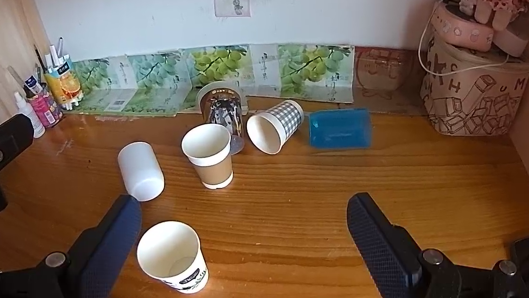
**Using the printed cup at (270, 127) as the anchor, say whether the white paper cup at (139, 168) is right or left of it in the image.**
Left

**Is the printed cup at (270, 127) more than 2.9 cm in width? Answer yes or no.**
Yes

